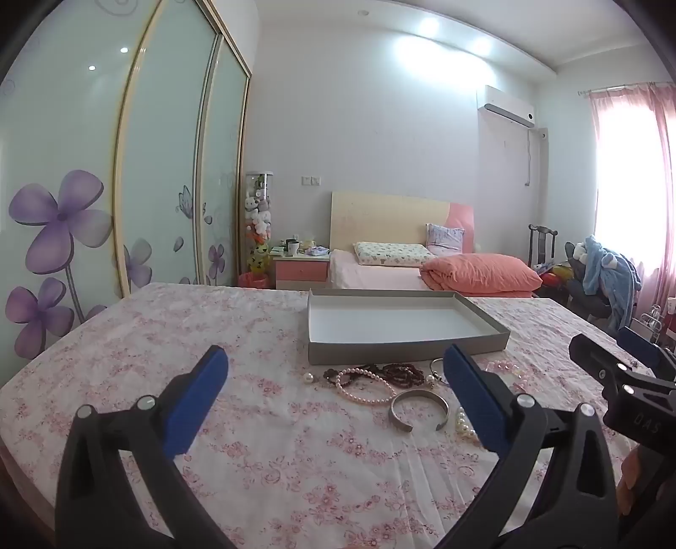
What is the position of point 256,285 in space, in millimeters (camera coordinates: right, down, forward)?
(-661, 80, 2070)

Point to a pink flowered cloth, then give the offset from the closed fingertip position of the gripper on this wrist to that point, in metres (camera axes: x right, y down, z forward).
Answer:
(254, 444), offset (-0.076, 0.120, 0.063)

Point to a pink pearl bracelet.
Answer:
[366,387]

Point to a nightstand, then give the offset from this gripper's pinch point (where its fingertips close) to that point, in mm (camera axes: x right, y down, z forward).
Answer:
(301, 270), offset (-297, -74, 2034)

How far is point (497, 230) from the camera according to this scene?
256.1 centimetres

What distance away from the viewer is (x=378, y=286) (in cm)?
159.2

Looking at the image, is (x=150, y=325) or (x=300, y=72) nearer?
(x=150, y=325)

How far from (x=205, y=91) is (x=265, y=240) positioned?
1377 mm

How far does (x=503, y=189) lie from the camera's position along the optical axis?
7.983 feet

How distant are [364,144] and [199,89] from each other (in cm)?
157.2

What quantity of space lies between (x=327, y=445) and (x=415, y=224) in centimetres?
242.5

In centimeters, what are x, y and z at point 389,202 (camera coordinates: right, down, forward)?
(49.4, -69.0, 235.4)

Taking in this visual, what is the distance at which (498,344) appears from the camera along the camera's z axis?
353 millimetres

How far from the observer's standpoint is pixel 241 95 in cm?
185.9

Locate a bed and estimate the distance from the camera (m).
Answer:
[423, 270], 1.797 m

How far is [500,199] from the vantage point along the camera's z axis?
246.4 cm

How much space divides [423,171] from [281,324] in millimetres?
2417

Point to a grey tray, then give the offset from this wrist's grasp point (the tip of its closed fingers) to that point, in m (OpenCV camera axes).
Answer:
(406, 353), offset (0.094, 0.071, 0.203)

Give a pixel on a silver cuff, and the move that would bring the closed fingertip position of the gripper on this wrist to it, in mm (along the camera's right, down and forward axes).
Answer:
[418,408], offset (92, 113, 122)

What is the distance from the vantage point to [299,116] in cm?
212.4

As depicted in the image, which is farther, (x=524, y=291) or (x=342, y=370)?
(x=524, y=291)

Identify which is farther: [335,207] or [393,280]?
[335,207]

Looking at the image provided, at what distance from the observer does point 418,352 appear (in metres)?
0.34
